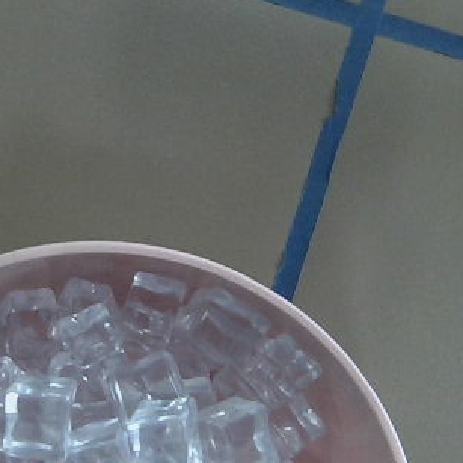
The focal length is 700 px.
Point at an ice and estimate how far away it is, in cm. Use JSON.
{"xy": [162, 427], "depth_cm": 25.0}
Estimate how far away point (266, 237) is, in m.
0.310
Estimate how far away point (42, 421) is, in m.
0.248
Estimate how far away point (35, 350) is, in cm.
25.9
